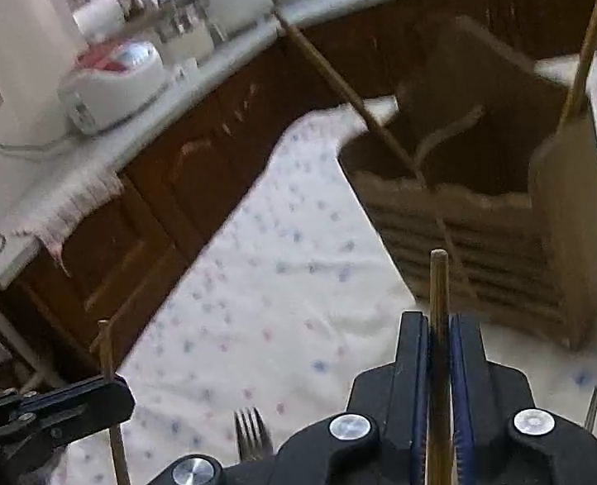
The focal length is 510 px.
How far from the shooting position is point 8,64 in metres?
1.393

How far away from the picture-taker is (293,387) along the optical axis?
0.376 meters

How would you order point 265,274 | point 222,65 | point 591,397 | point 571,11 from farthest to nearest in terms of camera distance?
point 222,65 → point 571,11 → point 265,274 → point 591,397

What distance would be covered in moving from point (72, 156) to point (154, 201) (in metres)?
0.427

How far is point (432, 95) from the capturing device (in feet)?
1.012

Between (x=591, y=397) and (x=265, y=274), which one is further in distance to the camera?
(x=265, y=274)

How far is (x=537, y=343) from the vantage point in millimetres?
292

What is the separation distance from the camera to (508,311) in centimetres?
30.0

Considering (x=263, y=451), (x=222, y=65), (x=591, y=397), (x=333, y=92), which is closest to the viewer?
(x=591, y=397)

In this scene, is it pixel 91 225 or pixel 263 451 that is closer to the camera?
pixel 263 451

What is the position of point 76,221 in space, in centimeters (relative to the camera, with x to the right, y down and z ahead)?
(-48.9, -3.3, 103.6)

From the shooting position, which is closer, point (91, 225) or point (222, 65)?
point (91, 225)

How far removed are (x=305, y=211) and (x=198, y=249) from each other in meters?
0.788

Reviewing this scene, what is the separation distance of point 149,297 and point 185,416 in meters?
0.829

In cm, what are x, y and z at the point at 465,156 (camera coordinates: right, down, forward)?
(9.5, -4.9, 27.7)

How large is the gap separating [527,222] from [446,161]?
6.3cm

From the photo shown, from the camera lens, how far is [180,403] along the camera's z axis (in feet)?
1.401

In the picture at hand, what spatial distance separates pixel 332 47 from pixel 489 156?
129.9 centimetres

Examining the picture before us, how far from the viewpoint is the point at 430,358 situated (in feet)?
0.371

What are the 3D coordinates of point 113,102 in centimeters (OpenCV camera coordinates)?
(-55.2, -37.9, 137.3)

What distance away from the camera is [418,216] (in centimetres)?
29.8

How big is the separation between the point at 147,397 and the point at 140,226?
0.783 meters

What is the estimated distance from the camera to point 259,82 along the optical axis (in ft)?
4.909
